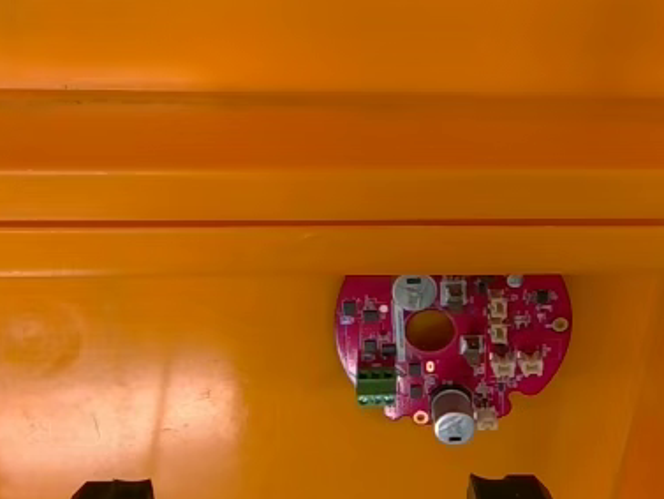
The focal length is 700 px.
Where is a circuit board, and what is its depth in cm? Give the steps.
Location: (395, 344)
Edges: (339, 351), (566, 351)
Size in pixels = 566 − 339 = 227 px
Physical size ≈ 8.9 cm
Distance = focal length × physical size / size in pixels = 700 × 8.9 / 227 = 27.4 cm
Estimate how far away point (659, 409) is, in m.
0.285
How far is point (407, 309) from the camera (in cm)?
26.1
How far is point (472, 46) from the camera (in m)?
0.242
